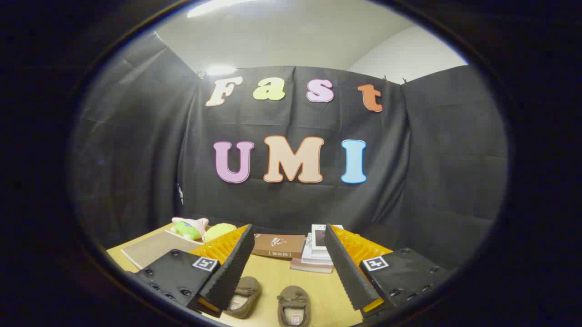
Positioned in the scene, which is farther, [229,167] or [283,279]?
[229,167]

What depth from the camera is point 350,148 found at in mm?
934

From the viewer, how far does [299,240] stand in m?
0.62

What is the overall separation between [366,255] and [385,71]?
172.6 cm

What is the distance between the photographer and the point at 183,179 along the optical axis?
37.08 inches

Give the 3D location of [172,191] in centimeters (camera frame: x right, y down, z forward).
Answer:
(-98.7, 20.6, 88.8)

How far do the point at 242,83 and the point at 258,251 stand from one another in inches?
52.49

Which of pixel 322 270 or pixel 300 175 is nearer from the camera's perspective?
pixel 322 270

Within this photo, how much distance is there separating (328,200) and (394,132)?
2.439 ft

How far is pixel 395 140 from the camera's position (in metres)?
0.87

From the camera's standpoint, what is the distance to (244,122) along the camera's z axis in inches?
38.61

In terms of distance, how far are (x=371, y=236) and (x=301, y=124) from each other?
1.05 meters

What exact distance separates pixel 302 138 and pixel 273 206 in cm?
55.4

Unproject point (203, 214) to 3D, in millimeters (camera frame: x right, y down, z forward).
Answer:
(-720, 410, 976)

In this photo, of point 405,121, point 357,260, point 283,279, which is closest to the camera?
point 357,260

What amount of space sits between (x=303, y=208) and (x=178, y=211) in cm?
107.2

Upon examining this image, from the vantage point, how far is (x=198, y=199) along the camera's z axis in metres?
0.98

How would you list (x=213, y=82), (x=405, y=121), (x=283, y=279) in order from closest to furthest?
(x=283, y=279) < (x=405, y=121) < (x=213, y=82)

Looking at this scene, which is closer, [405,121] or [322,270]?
[322,270]

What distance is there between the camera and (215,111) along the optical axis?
39.02 inches

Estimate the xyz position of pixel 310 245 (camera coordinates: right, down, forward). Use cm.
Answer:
(6.8, 38.3, 57.1)

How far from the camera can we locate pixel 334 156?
3.082ft

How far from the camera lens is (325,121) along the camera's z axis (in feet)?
3.11
